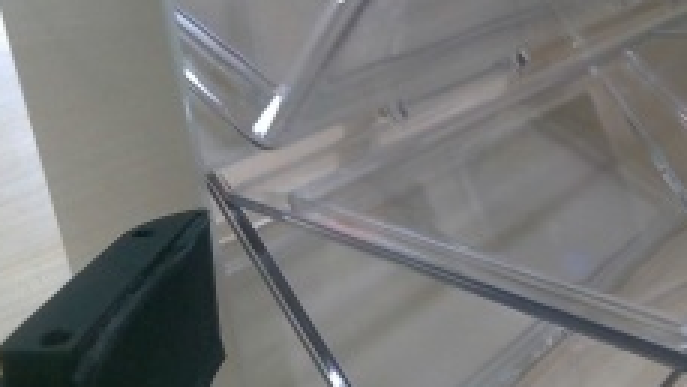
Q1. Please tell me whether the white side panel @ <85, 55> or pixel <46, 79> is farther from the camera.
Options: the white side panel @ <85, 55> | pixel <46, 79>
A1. pixel <46, 79>

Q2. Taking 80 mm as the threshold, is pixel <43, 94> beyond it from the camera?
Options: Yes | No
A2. Yes

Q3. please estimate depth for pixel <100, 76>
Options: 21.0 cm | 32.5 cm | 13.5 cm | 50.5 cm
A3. 13.5 cm

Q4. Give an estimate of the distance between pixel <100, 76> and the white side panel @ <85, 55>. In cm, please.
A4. 0.6 cm.

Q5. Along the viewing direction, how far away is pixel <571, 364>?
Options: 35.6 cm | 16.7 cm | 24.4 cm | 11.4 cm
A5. 24.4 cm

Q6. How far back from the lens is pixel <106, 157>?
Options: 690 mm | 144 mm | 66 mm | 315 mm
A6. 144 mm

